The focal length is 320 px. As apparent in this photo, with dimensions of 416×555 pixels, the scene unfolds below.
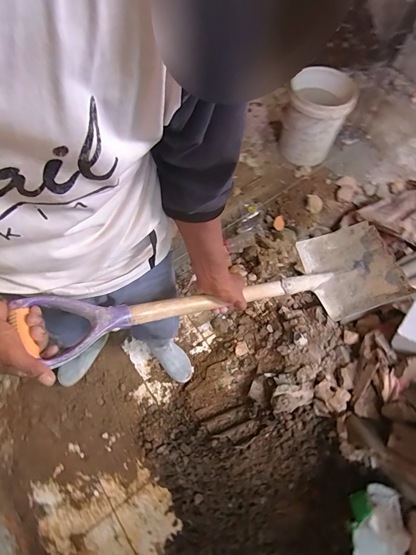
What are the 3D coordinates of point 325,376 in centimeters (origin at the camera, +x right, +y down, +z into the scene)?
(38.6, 32.4, 106.2)

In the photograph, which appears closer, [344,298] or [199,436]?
[344,298]

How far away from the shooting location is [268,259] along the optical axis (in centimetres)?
145.4

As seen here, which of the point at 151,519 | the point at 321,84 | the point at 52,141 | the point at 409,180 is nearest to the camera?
the point at 52,141

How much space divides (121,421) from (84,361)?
26.7 cm

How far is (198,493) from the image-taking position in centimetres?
105.8

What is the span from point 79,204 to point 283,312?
1094 mm

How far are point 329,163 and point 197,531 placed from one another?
1.762 metres

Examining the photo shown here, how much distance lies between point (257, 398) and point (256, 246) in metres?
0.676

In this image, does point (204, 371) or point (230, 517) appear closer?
point (230, 517)

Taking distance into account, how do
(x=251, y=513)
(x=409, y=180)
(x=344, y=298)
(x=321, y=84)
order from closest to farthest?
(x=344, y=298)
(x=251, y=513)
(x=321, y=84)
(x=409, y=180)

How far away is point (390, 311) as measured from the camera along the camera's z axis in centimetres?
115.8

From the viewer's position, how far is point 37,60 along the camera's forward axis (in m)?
0.173

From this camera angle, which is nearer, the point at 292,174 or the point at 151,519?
the point at 151,519

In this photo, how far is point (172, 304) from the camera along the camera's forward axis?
0.597m

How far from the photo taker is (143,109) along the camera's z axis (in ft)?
0.748

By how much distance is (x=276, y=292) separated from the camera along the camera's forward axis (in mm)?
739

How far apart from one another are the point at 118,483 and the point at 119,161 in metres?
1.211

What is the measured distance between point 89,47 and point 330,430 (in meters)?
1.089

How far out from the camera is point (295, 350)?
1143 millimetres

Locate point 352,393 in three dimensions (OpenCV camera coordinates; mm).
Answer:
(450, 361, 1014)

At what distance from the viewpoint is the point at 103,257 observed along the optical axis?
432mm

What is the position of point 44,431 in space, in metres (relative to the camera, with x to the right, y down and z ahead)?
(-0.591, 0.557, 1.173)
